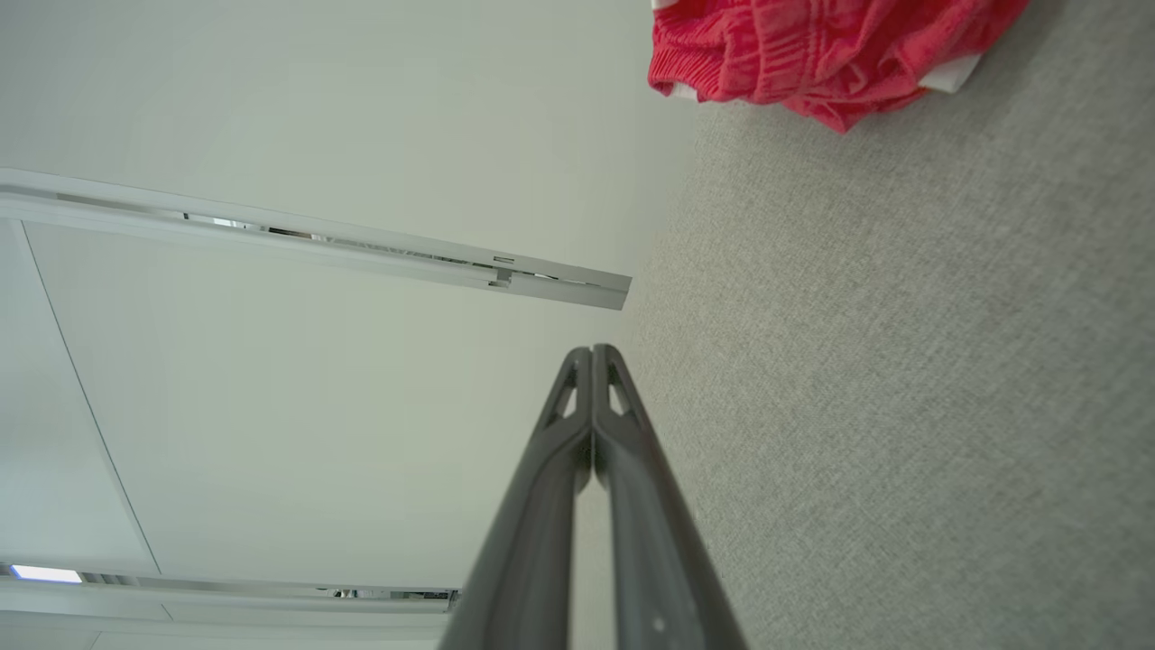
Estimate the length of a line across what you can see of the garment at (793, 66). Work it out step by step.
Actual size ≈ 11.9 cm
Opposite edges: (649, 66), (974, 66)
Apparent size = 974 − 649 = 325 px
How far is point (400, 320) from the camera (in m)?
0.832
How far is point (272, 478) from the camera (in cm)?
102.5
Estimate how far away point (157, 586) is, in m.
1.155
